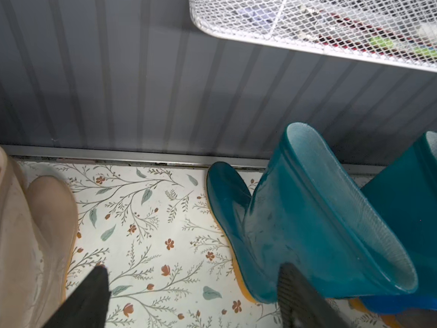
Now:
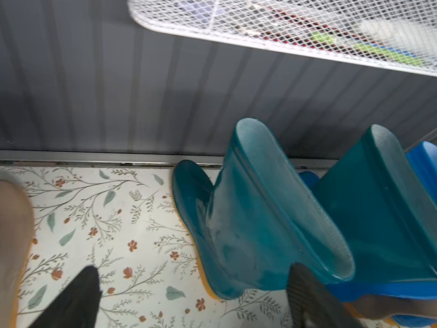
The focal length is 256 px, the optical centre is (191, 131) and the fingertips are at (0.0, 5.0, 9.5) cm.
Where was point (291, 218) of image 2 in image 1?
[348, 225]
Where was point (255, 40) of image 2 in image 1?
[315, 45]
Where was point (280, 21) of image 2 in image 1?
[333, 25]
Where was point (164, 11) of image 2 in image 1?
[228, 18]
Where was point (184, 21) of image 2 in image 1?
[246, 27]
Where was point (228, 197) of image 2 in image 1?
[272, 201]
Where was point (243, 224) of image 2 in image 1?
[288, 228]
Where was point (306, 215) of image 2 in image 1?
[359, 223]
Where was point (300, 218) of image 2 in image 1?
[353, 225]
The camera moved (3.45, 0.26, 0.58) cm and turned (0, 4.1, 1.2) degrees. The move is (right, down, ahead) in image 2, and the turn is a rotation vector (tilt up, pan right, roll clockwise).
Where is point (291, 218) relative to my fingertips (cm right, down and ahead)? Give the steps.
Match in image 1: (348, 225)
Lens distortion: small
With the camera's turn undone = (348, 225) rotated by (0, -4.1, -1.2) degrees = (326, 218)
Shift in x = 326 - 291 = 35 px
Pixels from centre = 326 - 191 = 135 px
Depth = (focal length * move right - pixels from centre * move ahead) / shift = (256 * 3.45 - 135 * 0.58) / 35 = (883.2 - 78.3) / 35 = 804.9 / 35 = 23.0 cm
Right of the camera ~ 9.0 cm
Down from the camera ~ 7.3 cm
Offset = (right, down, depth) - fingertips = (9.0, 7.3, 23.0) - (0.0, 5.0, 9.5) = (9.0, 2.3, 13.5) cm
Is that point where the fingertips would close? no
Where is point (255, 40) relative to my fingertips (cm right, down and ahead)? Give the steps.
Match in image 1: (315, 45)
Lens distortion: small
With the camera's turn undone = (315, 45) rotated by (0, -4.1, -1.2) degrees = (291, 45)
Shift in x = 291 - 255 = 36 px
Pixels from centre = 291 - 191 = 100 px
Depth = (focal length * move right - pixels from centre * move ahead) / shift = (256 * 3.45 - 100 * 0.58) / 36 = (883.2 - 58) / 36 = 825.2 / 36 = 22.9 cm
Right of the camera ~ 5.8 cm
Down from the camera ~ -7.6 cm
Offset = (right, down, depth) - fingertips = (5.8, -7.6, 22.9) - (0.0, 5.0, 9.5) = (5.8, -12.6, 13.4) cm
Is that point where the fingertips would close? no
